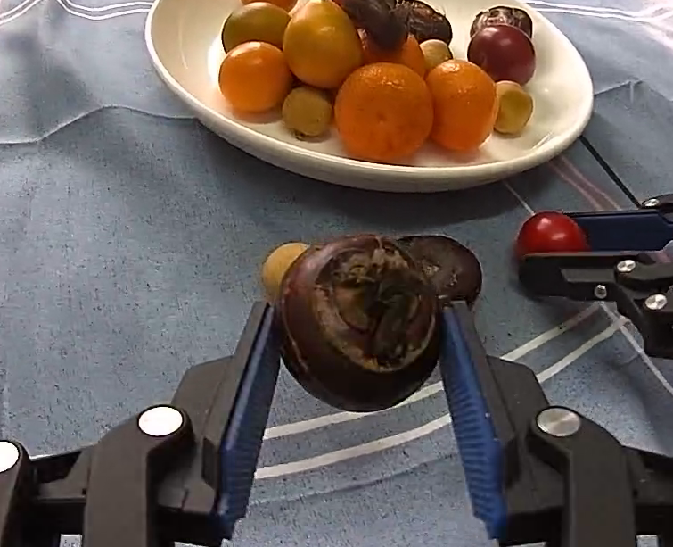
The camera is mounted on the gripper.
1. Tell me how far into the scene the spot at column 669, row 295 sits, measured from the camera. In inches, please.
~6 inches
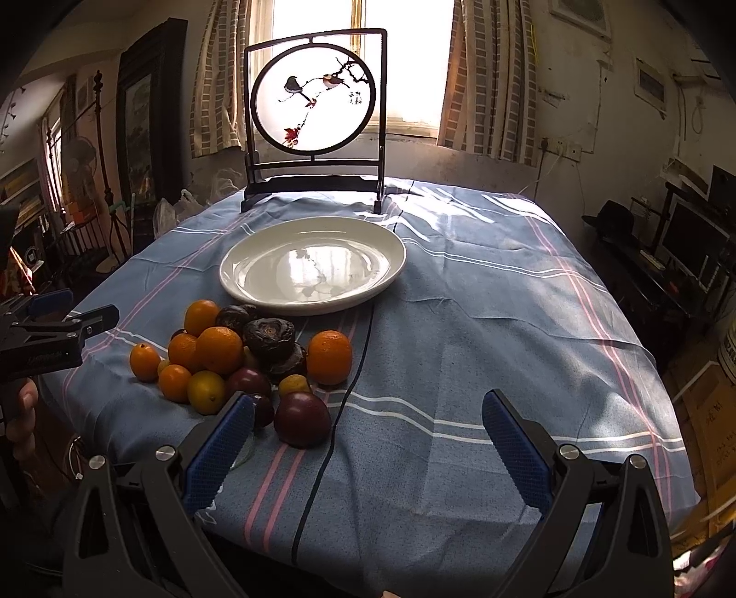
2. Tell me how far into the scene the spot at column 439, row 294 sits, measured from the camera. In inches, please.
~13 inches
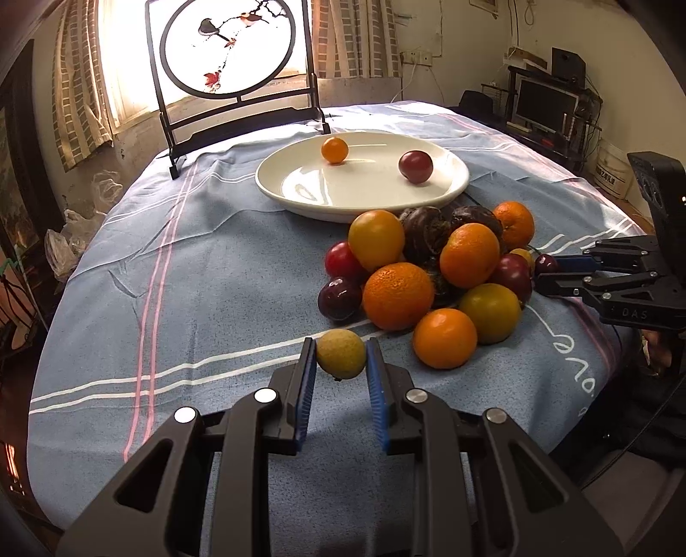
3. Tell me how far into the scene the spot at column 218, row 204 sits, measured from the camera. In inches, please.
~11 inches
